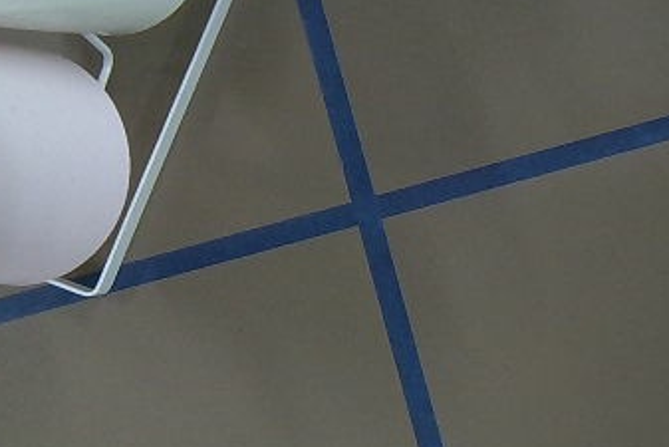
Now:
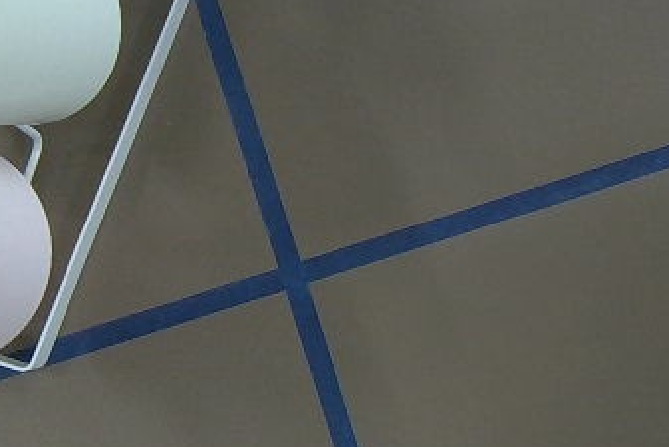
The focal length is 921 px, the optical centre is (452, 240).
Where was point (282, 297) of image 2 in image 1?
[355, 231]
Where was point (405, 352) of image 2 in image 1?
[481, 295]
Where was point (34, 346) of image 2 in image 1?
[100, 272]
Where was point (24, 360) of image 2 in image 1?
[89, 286]
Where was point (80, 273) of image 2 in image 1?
[148, 198]
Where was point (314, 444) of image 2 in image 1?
[383, 385]
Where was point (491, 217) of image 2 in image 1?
[575, 158]
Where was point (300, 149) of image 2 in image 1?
[379, 79]
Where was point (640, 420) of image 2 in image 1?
out of view
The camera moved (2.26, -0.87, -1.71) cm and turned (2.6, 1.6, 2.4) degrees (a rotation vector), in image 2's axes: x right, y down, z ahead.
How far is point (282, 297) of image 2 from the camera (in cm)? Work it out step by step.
Match in image 1: (355, 231)
Lens distortion: small
With the camera's turn undone = (355, 231) rotated by (-2.6, -1.6, -2.4) degrees = (329, 277)
Parallax in x = 329 - 282 = 47 px
Pixels from centre = 329 - 452 = -123 px
Depth = (focal length · move right - pixels from centre · move ahead) / parallax = (921 · 2.26 - (-123) · (-1.71)) / 47 = (2081.46 - 210.33) / 47 = 1871.13 / 47 = 39.8 cm
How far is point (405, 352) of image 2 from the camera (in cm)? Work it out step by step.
Match in image 1: (481, 295)
Lens distortion: small
With the camera's turn undone = (481, 295) rotated by (-2.6, -1.6, -2.4) degrees = (458, 336)
Parallax in x = 458 - 405 = 53 px
Pixels from centre = 458 - 452 = 6 px
Depth = (focal length · move right - pixels from centre · move ahead) / parallax = (921 · 2.26 - 6 · (-1.71)) / 53 = (2081.46 - (-10.26)) / 53 = 2091.72 / 53 = 39.5 cm
